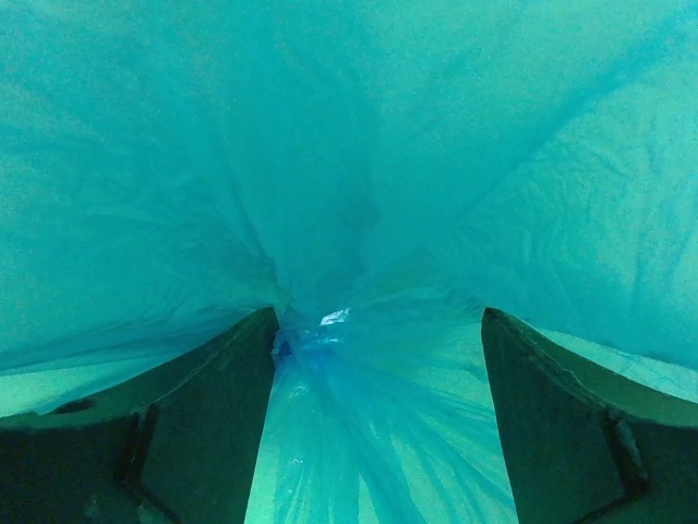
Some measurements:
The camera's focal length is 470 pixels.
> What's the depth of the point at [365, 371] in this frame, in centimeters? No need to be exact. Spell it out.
Fifteen centimetres.
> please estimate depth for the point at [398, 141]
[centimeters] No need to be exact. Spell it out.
Fourteen centimetres.
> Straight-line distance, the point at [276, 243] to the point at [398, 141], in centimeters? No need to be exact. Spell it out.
Five centimetres.
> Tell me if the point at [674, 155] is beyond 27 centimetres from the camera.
Nope.
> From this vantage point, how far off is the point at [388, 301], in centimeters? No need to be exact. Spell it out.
Fifteen centimetres.
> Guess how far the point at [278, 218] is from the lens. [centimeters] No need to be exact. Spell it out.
Fourteen centimetres.
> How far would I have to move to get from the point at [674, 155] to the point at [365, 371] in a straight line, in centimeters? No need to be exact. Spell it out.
Thirteen centimetres.
